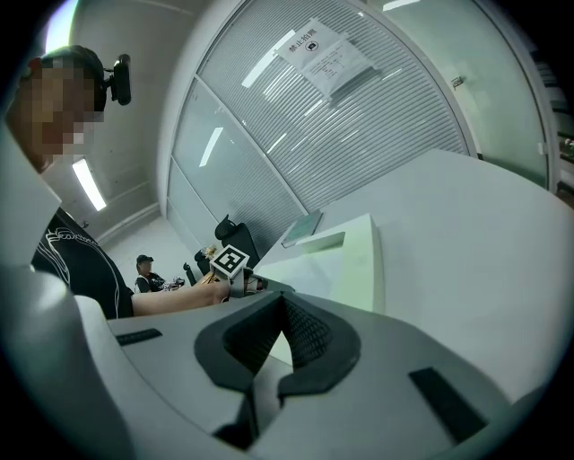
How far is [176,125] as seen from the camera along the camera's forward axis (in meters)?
1.07

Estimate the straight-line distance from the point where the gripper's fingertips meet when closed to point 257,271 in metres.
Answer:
0.56

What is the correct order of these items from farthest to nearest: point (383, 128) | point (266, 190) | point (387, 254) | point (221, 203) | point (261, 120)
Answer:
point (221, 203), point (266, 190), point (261, 120), point (383, 128), point (387, 254)

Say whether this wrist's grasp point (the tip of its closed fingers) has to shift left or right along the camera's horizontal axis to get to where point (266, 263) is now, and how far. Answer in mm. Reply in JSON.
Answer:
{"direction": "left", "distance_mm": 90}

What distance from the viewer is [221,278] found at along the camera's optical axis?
0.29 metres

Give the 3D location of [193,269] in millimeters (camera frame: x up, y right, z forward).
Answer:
(-1086, -2353, 2968)

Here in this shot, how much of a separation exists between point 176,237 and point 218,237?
2630 millimetres

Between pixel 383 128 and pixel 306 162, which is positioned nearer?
pixel 383 128

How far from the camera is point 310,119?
65.0cm

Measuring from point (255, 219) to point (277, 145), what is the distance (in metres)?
0.71

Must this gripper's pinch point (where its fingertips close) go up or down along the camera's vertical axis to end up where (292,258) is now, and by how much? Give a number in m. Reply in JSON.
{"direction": "down", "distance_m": 0.070}

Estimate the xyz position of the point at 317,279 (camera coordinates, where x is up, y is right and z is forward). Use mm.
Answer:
(-129, 76, 315)

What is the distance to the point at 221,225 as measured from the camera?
1.28 metres

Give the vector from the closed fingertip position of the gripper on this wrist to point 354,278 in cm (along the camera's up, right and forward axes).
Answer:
(-2.3, 10.8, 7.4)

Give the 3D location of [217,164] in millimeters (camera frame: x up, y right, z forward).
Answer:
(589, -648, 1137)

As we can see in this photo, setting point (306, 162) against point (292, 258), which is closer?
point (292, 258)

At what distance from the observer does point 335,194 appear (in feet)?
2.69

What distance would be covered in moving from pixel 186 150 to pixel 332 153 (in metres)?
1.59

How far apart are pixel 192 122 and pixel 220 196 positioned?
83.8 centimetres

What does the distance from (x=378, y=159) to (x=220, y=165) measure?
4.093 ft

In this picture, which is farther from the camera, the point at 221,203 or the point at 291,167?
the point at 221,203

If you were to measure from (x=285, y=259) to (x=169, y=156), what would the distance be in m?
2.15

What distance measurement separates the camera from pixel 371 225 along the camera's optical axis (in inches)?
10.67

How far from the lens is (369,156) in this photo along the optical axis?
62.2cm

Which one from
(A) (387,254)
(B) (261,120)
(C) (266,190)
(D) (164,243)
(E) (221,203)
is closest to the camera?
(A) (387,254)

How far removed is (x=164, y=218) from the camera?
286.2 centimetres

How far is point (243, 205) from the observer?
4.118 feet
